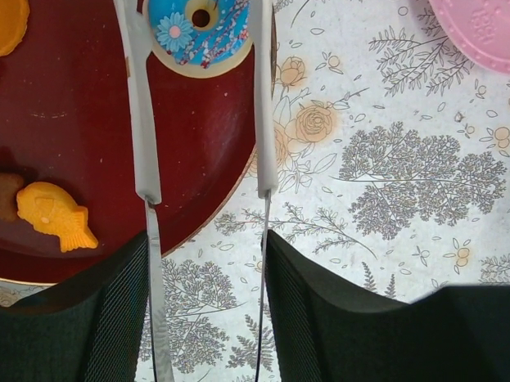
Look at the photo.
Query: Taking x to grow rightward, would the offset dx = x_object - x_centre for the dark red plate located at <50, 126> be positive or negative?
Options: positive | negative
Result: negative
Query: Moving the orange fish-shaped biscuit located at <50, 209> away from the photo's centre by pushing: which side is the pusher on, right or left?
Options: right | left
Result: right
